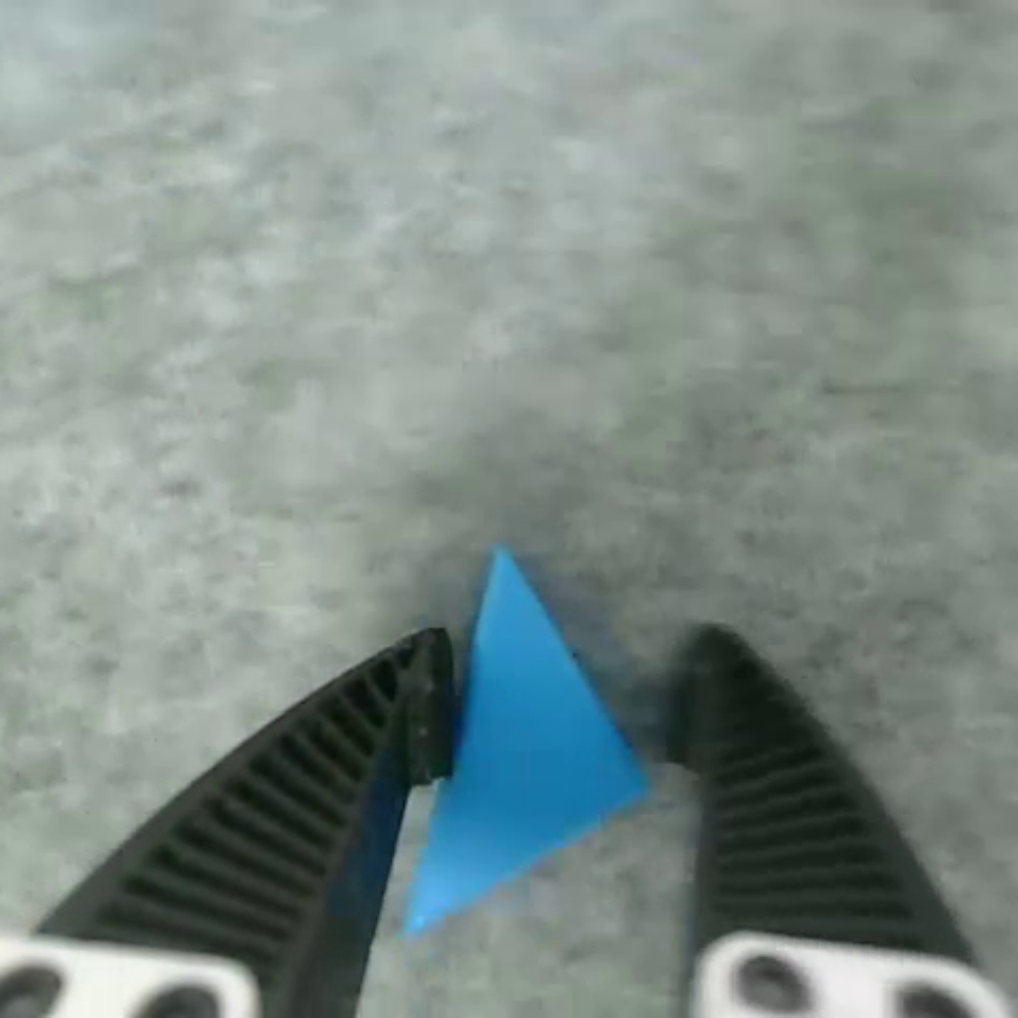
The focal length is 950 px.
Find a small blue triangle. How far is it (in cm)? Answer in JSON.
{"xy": [527, 745], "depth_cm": 11.5}
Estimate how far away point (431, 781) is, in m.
0.11
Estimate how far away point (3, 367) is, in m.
0.13
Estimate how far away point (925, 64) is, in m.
0.12
